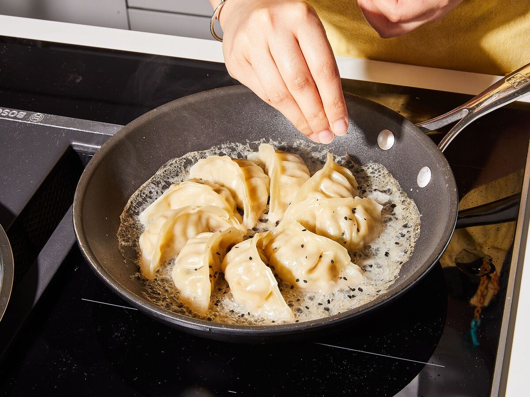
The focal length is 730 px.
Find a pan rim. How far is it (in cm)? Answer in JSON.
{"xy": [217, 326], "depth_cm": 45.1}
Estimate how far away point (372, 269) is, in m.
0.541
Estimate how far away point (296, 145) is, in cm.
63.7
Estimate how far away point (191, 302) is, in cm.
52.0
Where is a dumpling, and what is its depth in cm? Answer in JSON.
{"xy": [190, 198], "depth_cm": 58.5}
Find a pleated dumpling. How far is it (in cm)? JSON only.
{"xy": [310, 259], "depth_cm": 53.0}
